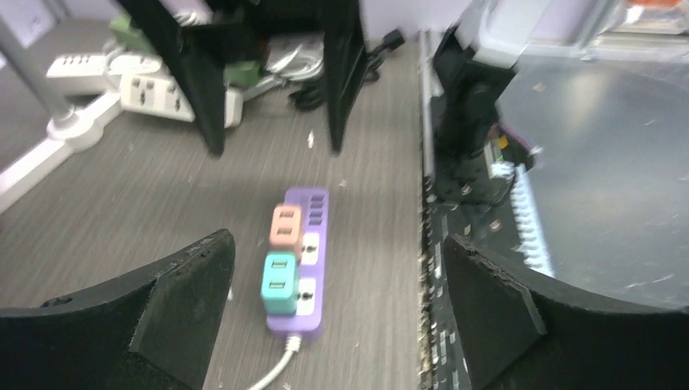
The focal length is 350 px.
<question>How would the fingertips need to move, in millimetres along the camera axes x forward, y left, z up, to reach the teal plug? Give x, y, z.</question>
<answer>(136, 49, -45)</answer>
